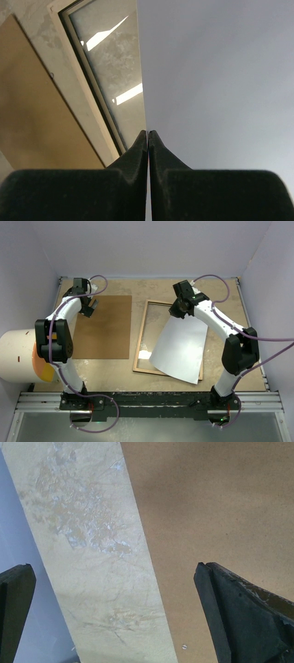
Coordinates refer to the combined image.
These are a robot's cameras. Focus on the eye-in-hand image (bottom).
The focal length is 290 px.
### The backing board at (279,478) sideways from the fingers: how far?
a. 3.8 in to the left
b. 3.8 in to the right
b

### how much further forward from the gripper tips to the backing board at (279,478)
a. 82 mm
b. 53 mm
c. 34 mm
b

